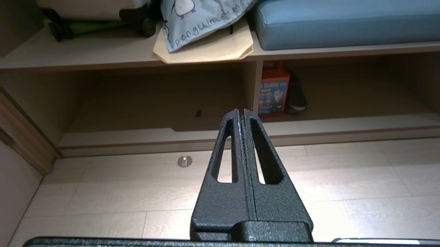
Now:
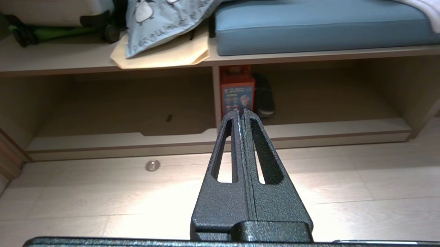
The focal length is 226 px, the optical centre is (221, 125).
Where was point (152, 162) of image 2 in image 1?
[183, 157]
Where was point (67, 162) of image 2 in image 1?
[97, 158]
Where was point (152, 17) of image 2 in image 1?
[193, 10]
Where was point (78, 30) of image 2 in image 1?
[113, 23]
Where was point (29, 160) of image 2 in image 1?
[59, 156]
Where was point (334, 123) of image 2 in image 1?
[366, 118]
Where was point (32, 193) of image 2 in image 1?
[66, 189]
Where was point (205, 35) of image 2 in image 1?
[247, 29]
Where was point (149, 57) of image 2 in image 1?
[192, 51]
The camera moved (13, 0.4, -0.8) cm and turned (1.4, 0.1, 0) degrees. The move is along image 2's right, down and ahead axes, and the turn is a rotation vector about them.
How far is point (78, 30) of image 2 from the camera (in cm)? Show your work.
Match in image 1: (113, 23)
Lens distortion: small
With the camera's turn undone = (113, 23) rotated by (-1.4, -0.1, 0) degrees = (114, 29)
Parallax in x = 114 − 78 = 36 px
Pixels from centre = 114 − 221 = -107 px
Depth = (focal length × move right − pixels from centre × move ahead) / parallax = (226 × 13 − (-107) × (-0.8)) / 36 = (2938 − 85.6) / 36 = 2852.4 / 36 = 79.2 cm
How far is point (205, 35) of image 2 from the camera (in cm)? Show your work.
Match in image 1: (247, 29)
Lens distortion: small
With the camera's turn undone = (247, 29) rotated by (-1.4, -0.1, 0) degrees = (246, 35)
Parallax in x = 246 − 205 = 41 px
Pixels from centre = 246 − 221 = 25 px
Depth = (focal length × move right − pixels from centre × move ahead) / parallax = (226 × 13 − 25 × (-0.8)) / 41 = (2938 − (-20)) / 41 = 2958 / 41 = 72.1 cm
